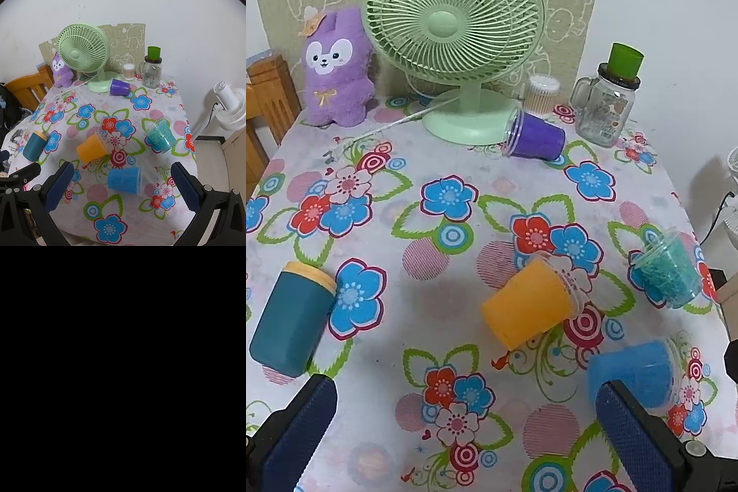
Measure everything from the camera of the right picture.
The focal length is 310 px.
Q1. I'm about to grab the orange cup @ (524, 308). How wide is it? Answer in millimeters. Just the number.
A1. 81

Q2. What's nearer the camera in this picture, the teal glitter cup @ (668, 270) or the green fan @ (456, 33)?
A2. green fan

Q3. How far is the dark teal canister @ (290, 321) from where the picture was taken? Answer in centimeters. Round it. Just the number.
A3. 27

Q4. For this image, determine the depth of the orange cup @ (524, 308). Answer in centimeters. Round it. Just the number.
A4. 28

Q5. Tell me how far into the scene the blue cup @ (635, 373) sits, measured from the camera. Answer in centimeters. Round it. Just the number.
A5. 25

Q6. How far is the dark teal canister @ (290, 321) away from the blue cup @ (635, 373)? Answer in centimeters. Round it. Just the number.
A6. 33

